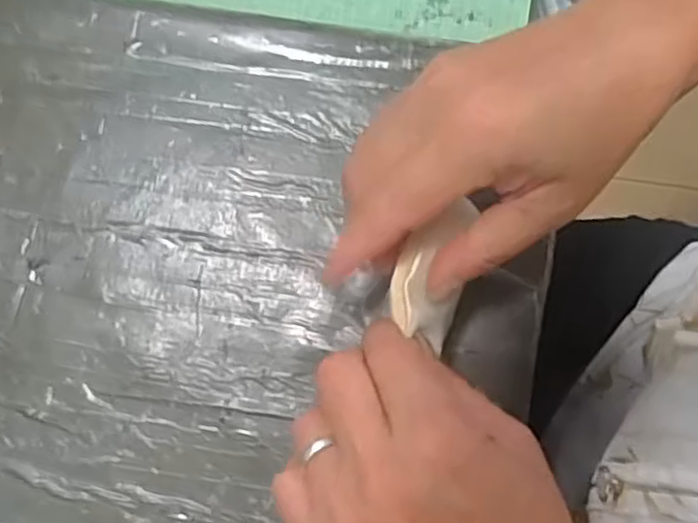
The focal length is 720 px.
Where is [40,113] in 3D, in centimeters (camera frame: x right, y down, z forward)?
(-16.2, -7.8, 36.9)

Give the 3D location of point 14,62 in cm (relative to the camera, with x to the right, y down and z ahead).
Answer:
(-17.6, -10.4, 36.9)

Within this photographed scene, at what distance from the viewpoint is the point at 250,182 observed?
36.3cm

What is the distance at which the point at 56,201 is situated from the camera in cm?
36.4

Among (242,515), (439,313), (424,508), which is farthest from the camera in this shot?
(242,515)

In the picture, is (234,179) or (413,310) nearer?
(413,310)

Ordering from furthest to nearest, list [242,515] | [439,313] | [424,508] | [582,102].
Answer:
[242,515] > [439,313] > [582,102] > [424,508]

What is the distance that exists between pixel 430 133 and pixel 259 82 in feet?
0.48

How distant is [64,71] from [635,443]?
319 millimetres

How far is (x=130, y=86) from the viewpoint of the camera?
36.9 centimetres

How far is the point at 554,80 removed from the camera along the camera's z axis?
0.790 ft

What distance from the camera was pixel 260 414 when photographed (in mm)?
348

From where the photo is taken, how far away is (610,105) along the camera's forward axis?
24.7 centimetres

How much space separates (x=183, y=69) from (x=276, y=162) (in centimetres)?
6.9

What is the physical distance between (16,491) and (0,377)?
0.06 metres

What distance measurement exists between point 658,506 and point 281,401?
173mm

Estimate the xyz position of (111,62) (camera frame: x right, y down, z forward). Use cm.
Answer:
(-12.4, -10.4, 37.0)

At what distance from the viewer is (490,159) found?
9.54 inches

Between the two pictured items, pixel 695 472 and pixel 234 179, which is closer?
pixel 695 472

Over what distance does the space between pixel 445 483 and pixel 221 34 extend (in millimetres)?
255

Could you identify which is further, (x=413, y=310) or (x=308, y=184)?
(x=308, y=184)

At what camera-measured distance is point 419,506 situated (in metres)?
0.22

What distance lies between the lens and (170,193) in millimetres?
364
